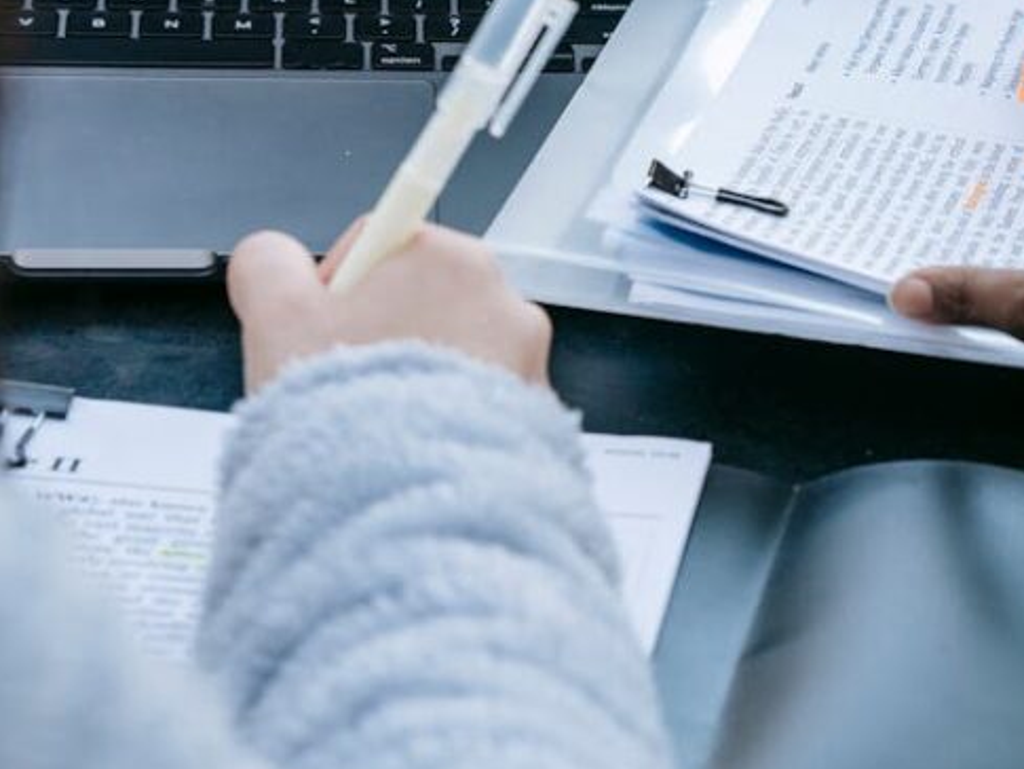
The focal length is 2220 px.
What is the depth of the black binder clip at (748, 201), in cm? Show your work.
Edge pixels: (647, 173), (784, 217)
Real span ~ 4.7 cm
Apparent span = sqrt((784 - 647)**2 + (217 - 173)**2) = 144 px
Depth = focal length * real span / apparent span = 2220 * 4.7 / 144 = 72.5 cm
